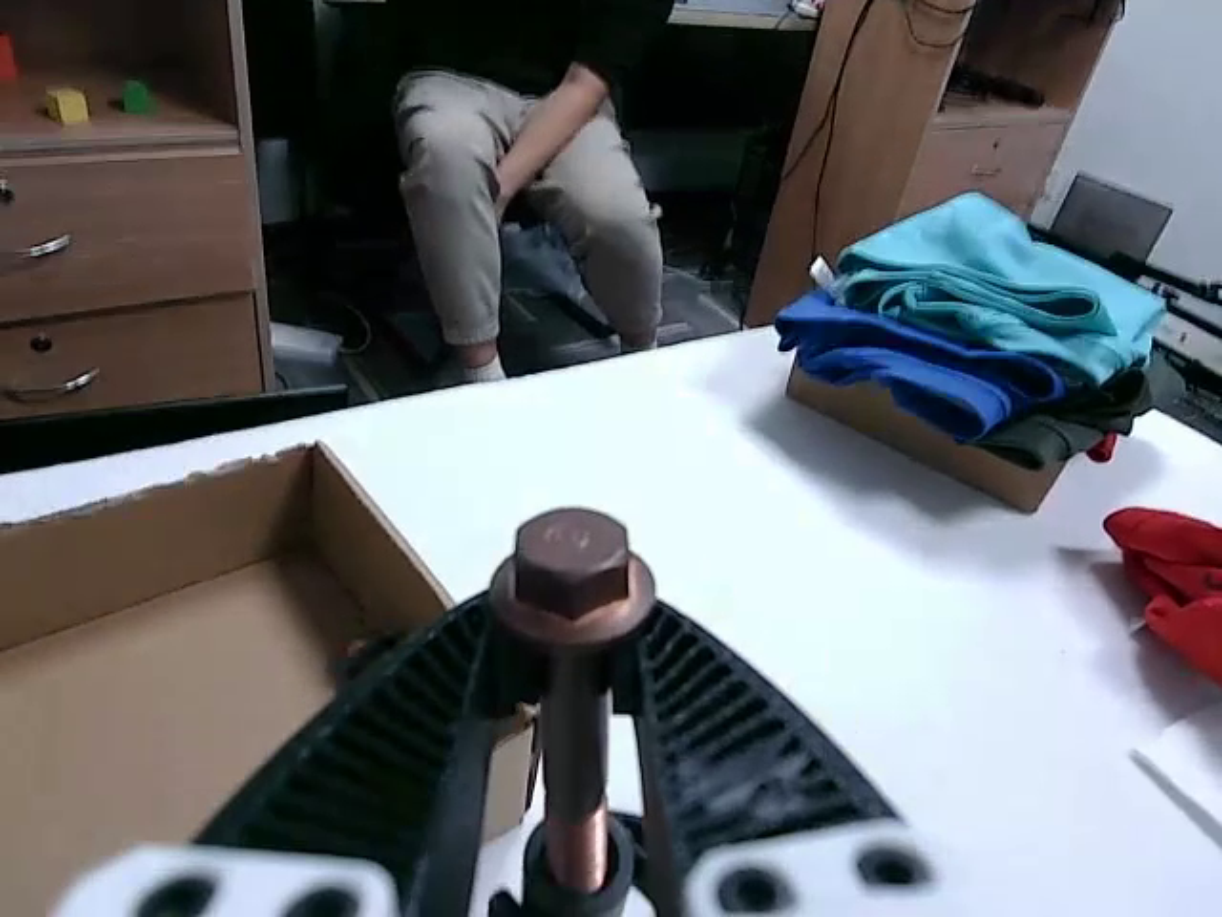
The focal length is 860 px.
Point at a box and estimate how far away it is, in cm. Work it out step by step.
Pixel: (863, 405)
Edge pixels: (790, 379), (1047, 490)
Apparent size = √((1047 - 790)² + (490 - 379)²) = 280 px
Physical size ≈ 13.7 cm
Depth = focal length × physical size / apparent size = 860 × 13.7 / 280 = 42.1 cm
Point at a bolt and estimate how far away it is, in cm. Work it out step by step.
Pixel: (569, 554)
Edge pixels: (514, 563), (629, 563)
Apparent size = 629 - 514 = 115 px
Physical size ≈ 1.5 cm
Depth = focal length × physical size / apparent size = 860 × 1.5 / 115 = 11.2 cm
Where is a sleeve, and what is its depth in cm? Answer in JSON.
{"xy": [613, 37], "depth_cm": 124.5}
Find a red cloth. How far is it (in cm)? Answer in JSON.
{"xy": [1173, 553], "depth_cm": 37.2}
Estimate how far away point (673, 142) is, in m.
2.14
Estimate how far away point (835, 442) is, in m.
0.46
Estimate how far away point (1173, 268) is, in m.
2.20
